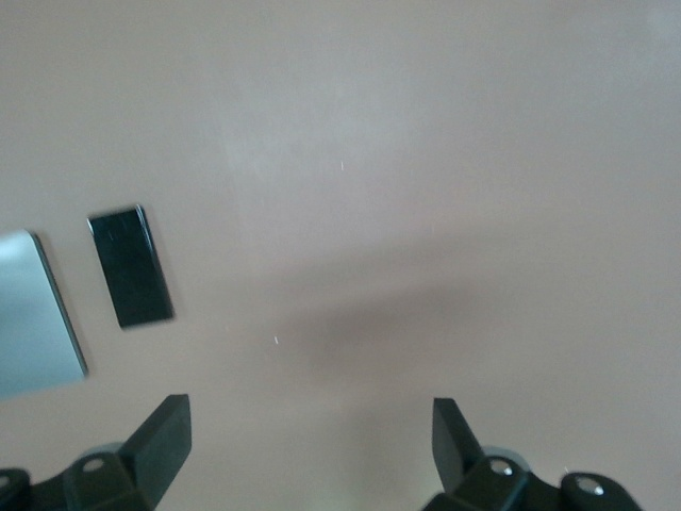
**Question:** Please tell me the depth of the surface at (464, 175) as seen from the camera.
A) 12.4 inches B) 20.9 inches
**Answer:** B

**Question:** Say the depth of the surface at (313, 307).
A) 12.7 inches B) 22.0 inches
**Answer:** B

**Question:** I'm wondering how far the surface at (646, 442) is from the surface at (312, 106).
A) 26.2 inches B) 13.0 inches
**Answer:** A

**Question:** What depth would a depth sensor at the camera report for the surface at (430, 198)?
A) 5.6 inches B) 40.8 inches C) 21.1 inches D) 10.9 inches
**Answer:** C

